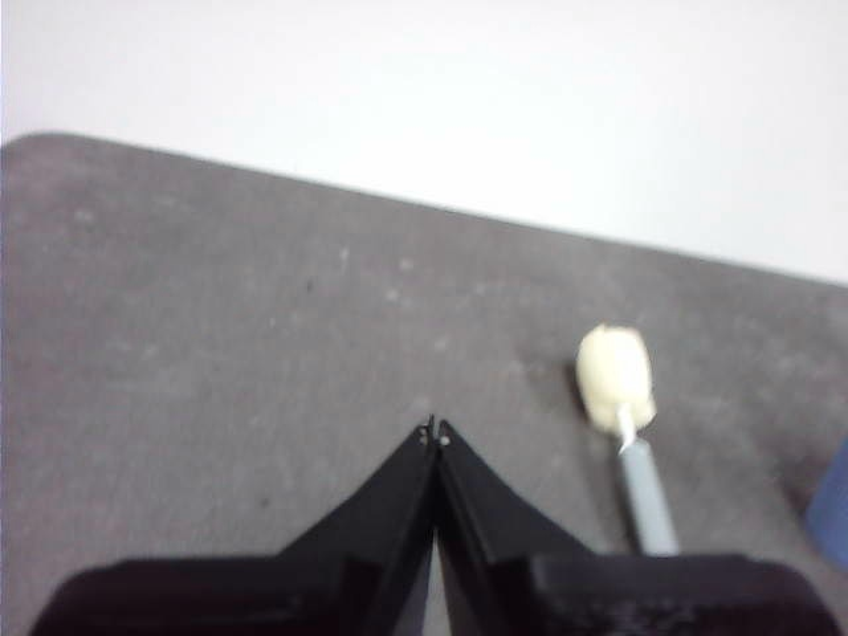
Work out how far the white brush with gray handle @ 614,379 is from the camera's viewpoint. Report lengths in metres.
0.445
